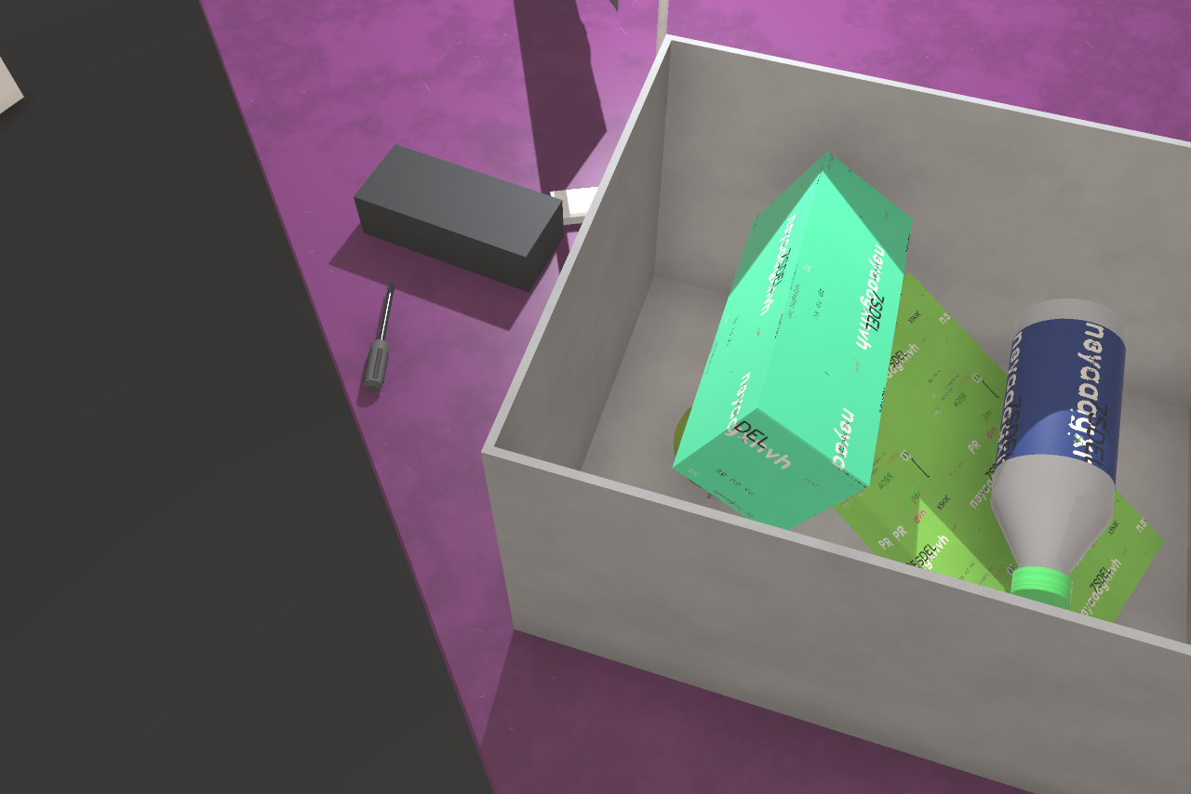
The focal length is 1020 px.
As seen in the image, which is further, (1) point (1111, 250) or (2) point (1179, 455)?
(2) point (1179, 455)

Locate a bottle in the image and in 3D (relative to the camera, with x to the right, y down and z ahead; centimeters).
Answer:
(1059, 442), at (25.5, 2.5, 56.3)

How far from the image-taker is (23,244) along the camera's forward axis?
5.702 ft

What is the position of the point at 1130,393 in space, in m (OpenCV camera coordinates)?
(0.379, -0.002, 0.726)

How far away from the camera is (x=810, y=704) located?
57.9 cm

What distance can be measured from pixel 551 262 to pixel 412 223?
4.31 inches

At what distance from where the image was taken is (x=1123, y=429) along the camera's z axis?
71.1cm

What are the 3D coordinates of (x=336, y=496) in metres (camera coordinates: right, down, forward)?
(-0.373, 0.144, 1.476)

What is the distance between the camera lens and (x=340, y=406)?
1.560 m

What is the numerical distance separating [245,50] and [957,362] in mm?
686

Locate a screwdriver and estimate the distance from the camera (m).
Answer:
(379, 349), 0.734 m

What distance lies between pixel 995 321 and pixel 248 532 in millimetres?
1090

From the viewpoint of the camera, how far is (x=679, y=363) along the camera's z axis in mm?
742

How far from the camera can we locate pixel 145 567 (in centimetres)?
141.6

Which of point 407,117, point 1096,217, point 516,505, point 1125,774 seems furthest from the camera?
point 407,117

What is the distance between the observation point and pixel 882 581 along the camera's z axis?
43.2cm

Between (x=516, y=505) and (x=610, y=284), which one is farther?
(x=610, y=284)

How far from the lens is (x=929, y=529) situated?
1.909 feet

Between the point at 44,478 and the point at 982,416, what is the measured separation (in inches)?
53.33
